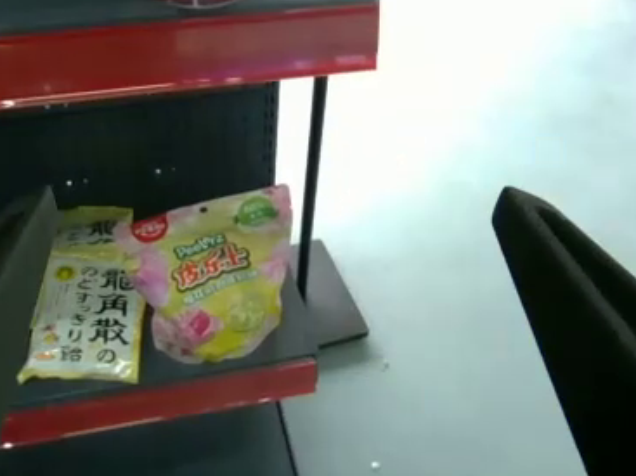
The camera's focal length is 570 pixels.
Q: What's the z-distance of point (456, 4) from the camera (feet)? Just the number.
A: 8.3
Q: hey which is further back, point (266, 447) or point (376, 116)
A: point (376, 116)
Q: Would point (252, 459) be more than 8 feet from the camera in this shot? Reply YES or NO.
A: NO
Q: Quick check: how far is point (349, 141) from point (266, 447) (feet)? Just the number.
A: 3.6
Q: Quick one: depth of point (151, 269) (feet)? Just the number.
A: 1.8
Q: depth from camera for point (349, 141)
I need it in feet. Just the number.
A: 6.0
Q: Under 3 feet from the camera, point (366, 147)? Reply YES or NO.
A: NO
